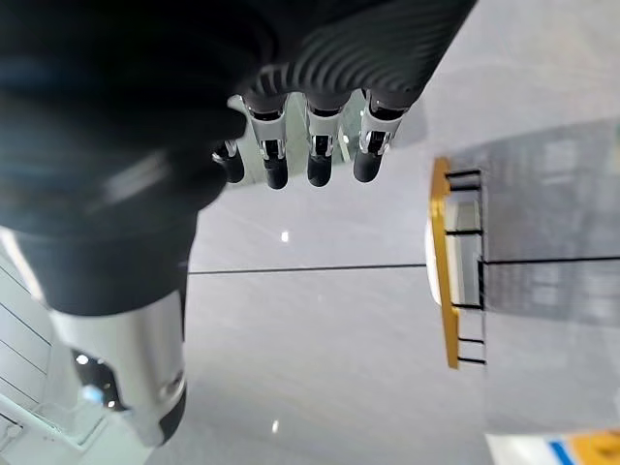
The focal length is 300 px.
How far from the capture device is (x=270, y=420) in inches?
49.54

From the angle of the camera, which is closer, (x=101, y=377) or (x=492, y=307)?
(x=101, y=377)

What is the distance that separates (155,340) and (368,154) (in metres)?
0.15

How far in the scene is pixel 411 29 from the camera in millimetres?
77

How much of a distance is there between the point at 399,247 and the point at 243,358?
0.70 metres

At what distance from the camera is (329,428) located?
1.10 m

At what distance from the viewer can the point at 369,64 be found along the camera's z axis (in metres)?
0.09

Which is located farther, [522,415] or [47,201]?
[522,415]

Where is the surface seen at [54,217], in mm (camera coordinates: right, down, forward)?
(-40, -5, 51)

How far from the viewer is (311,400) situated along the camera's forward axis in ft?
3.39

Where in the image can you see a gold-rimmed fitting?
(442, 262)

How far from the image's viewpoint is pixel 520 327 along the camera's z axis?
1.840 ft

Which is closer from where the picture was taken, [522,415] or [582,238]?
[582,238]

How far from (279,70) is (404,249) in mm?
549

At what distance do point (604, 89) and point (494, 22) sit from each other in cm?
13.9

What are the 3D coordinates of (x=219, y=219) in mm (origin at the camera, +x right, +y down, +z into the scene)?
(-191, -70, 768)

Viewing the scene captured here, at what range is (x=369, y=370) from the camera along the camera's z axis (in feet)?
2.68

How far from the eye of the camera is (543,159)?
1.294ft
